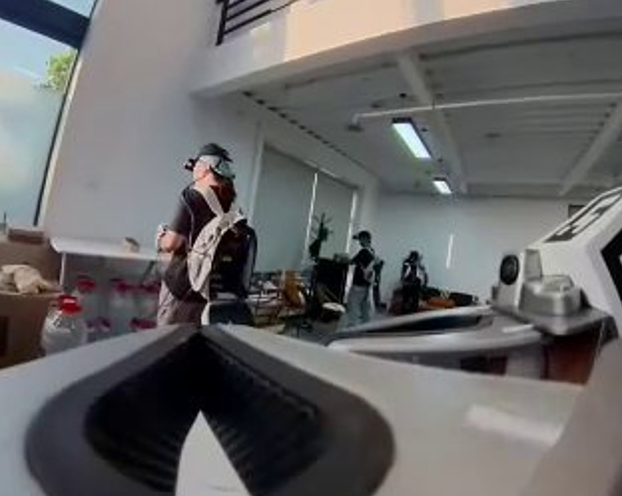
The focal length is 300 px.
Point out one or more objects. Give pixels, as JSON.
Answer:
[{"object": "person", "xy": [210, 240]}]

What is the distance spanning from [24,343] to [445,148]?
4.703 meters

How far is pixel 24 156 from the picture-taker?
1.528m

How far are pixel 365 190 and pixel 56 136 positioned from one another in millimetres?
5161

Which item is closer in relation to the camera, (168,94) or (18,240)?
(18,240)

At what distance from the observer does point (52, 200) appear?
163.8 cm

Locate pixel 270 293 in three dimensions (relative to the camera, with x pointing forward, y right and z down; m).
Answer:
(3.807, -0.483, 0.571)

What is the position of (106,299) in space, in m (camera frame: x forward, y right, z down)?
(1.734, -1.318, 0.417)

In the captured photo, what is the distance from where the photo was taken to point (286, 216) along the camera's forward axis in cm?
424.7

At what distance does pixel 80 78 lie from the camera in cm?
158.7

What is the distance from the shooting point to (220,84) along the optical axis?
7.510ft

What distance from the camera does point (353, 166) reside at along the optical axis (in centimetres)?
548.3

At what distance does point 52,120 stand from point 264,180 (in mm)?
2567

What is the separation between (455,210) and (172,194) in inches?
194.56

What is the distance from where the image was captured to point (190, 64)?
240.4 cm

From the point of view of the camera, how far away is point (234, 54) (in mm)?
2171

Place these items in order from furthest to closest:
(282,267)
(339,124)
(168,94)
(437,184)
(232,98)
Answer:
1. (437,184)
2. (282,267)
3. (339,124)
4. (232,98)
5. (168,94)

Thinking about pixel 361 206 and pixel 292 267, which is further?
pixel 361 206
